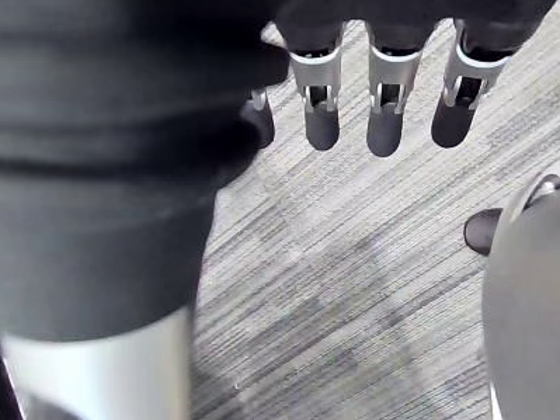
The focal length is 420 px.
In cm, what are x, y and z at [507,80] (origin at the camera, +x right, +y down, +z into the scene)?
(31.5, -17.9, 56.8)

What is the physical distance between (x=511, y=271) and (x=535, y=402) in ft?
0.136

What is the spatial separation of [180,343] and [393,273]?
593mm

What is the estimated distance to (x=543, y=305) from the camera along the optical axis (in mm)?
114

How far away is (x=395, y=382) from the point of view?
2.119ft

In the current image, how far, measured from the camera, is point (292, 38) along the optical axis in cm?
10.9

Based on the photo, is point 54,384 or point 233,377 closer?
point 54,384

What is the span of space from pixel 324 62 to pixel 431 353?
23.47 inches

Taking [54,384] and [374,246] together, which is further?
[374,246]

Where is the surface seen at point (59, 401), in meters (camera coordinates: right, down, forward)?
(-0.035, 0.031, 0.070)

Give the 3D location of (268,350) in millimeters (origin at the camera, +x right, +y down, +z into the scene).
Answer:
(-18, 237, 715)

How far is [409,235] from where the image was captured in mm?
625

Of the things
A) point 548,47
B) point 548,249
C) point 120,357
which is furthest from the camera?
point 548,47

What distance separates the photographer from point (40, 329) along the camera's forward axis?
0.211 feet

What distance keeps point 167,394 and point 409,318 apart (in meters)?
0.610

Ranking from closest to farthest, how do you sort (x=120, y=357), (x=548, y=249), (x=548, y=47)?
(x=120, y=357) < (x=548, y=249) < (x=548, y=47)

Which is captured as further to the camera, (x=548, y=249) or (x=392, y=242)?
(x=392, y=242)

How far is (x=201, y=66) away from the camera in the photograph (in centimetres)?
5.2

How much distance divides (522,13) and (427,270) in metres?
0.583

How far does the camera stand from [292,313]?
69.6cm

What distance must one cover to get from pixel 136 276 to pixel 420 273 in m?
0.613

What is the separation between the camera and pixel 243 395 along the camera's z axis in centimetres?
73.7

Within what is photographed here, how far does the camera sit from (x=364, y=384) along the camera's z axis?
66.2 cm
